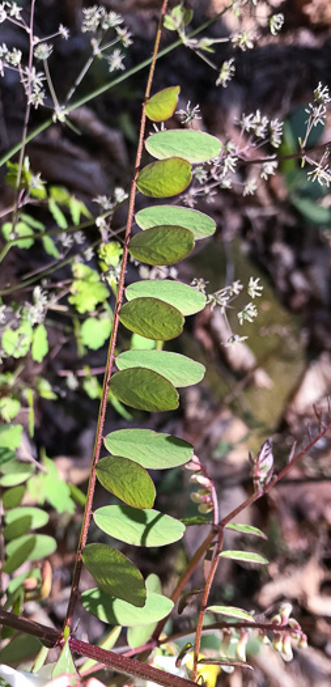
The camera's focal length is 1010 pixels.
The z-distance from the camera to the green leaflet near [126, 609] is 21.9 cm.
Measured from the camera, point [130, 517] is 21.7 cm away.
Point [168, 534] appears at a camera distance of 21.3 cm.
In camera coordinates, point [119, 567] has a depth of 20.5 cm.
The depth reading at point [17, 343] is 28.0 cm.
